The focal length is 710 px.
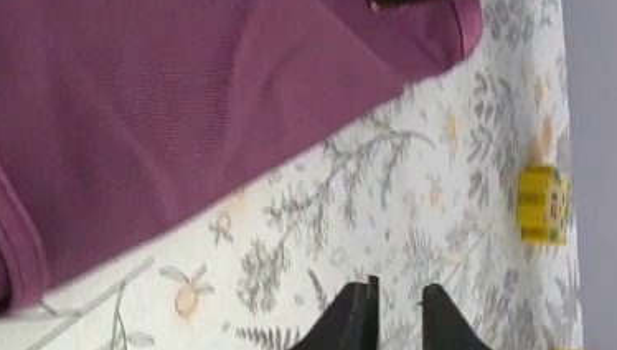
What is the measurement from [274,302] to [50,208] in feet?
0.353

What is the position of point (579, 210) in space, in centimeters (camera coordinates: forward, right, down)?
(67.0, 26.8, 3.5)

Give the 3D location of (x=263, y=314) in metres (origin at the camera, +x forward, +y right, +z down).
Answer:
(0.241, -0.014, 0.047)

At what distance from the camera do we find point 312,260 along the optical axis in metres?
0.267

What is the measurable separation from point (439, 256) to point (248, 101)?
187 mm

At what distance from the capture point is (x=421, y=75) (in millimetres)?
302

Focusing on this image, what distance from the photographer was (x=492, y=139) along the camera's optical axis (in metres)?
0.427

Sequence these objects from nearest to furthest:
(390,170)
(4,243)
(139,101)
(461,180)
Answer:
(4,243), (139,101), (390,170), (461,180)

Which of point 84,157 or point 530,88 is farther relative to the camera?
point 530,88

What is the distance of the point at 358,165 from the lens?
295mm

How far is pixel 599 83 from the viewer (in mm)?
627

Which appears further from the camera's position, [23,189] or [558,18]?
[558,18]

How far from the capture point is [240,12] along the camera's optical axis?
0.669 feet

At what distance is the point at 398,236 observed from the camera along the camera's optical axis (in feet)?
1.059

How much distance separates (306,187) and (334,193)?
1.9 cm

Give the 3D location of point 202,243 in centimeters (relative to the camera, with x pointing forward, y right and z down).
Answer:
(21.8, -3.1, 2.1)

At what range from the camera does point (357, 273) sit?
0.293m

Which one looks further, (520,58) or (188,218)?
(520,58)

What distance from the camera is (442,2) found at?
0.301m

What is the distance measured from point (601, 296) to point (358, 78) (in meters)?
0.539

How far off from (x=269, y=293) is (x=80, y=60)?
11.3 centimetres

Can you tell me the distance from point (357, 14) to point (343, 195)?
7.1 centimetres

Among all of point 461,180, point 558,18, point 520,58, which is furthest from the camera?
point 558,18
